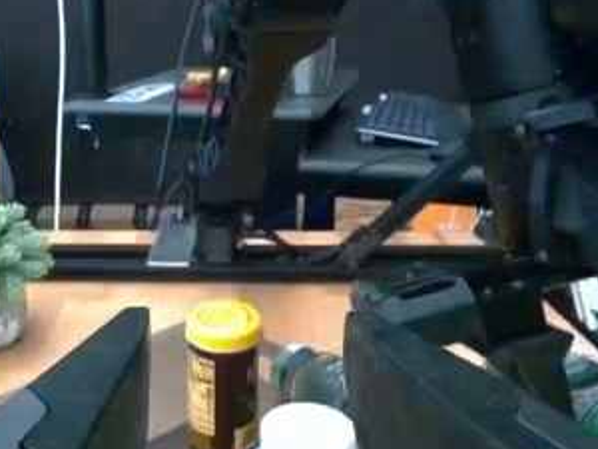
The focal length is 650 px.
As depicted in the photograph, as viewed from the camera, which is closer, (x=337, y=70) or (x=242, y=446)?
(x=242, y=446)

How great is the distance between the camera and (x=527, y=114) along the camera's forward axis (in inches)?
9.83

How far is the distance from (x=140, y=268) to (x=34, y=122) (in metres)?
2.510

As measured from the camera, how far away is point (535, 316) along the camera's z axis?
10.32 inches

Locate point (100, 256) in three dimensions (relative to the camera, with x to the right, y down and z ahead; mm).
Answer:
(-241, 39, 756)

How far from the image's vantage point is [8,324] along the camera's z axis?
0.553m

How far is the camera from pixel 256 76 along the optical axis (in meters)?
0.553

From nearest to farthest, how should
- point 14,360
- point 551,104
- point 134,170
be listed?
1. point 551,104
2. point 14,360
3. point 134,170

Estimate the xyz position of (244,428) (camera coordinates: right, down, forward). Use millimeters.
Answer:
(-37, 132, 418)

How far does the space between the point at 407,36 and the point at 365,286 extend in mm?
2976

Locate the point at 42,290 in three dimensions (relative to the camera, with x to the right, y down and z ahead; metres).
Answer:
(-0.290, 0.075, 0.694)

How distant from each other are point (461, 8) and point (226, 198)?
48.0 cm

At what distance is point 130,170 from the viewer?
1.135 metres

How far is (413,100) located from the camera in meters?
1.380

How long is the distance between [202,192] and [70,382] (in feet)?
2.079

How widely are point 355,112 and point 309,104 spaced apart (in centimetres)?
22.1

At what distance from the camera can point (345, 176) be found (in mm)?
1024

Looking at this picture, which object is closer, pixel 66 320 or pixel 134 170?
pixel 66 320

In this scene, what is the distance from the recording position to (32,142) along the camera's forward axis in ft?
9.695

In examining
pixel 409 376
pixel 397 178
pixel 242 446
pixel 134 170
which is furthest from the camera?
pixel 134 170

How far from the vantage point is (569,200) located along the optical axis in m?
0.247

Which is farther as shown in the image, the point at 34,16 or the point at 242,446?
the point at 34,16

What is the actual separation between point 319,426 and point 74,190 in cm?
96.0
